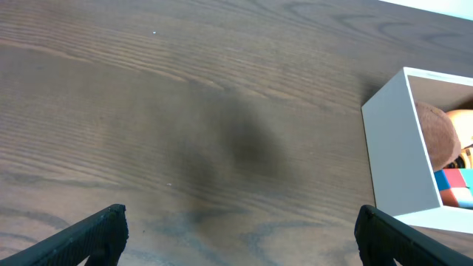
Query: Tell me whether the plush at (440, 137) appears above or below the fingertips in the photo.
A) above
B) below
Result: A
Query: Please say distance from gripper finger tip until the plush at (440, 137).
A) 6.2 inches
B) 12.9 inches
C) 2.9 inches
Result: B
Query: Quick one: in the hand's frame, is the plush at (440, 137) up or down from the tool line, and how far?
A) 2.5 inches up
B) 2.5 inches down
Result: B
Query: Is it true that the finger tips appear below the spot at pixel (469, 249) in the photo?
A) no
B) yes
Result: A
